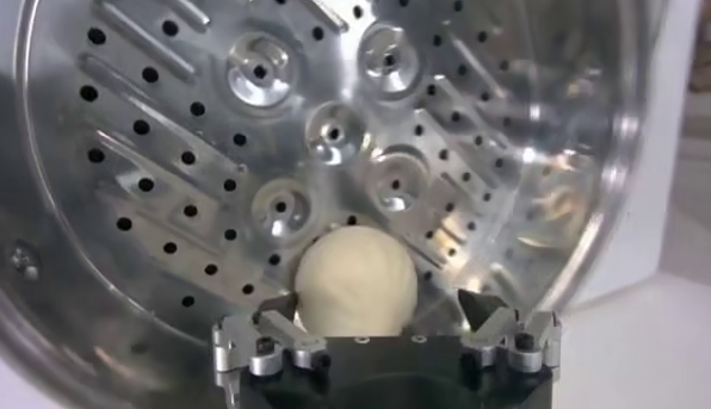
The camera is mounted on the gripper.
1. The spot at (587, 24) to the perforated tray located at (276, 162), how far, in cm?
18.4 cm
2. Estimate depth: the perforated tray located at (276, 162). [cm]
21.7 cm
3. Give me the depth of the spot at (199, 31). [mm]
187 mm
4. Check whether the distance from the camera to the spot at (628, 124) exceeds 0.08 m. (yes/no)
Yes
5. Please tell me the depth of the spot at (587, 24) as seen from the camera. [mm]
208 mm
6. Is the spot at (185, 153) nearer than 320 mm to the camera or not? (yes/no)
Yes
